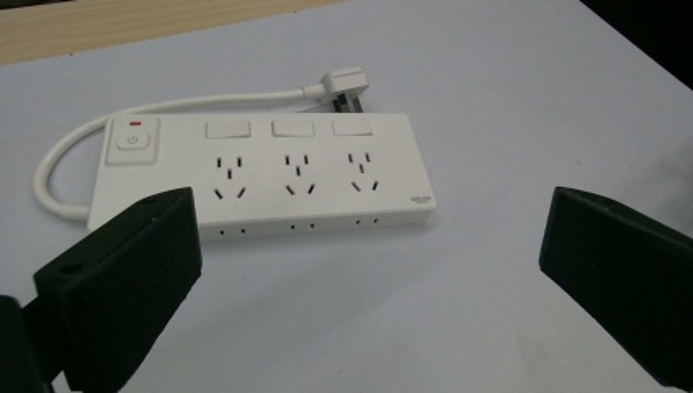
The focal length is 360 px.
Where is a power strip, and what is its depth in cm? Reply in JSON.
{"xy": [290, 174], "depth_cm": 23.5}
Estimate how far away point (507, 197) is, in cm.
28.8
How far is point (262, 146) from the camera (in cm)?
24.1
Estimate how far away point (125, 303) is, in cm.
6.4
